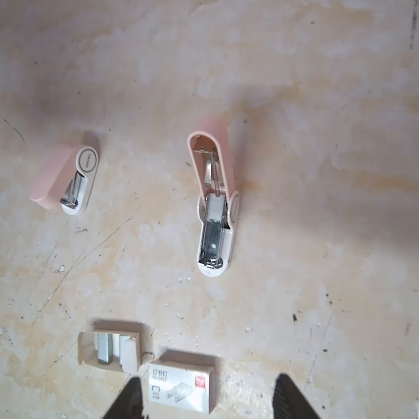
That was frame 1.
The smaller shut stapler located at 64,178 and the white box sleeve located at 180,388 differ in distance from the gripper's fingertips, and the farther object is the smaller shut stapler.
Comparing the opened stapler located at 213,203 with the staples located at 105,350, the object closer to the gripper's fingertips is the opened stapler.
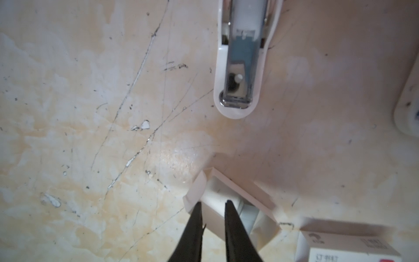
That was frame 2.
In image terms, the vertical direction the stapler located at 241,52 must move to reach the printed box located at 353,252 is down.
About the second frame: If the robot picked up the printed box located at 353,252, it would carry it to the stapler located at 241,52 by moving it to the left in the frame.
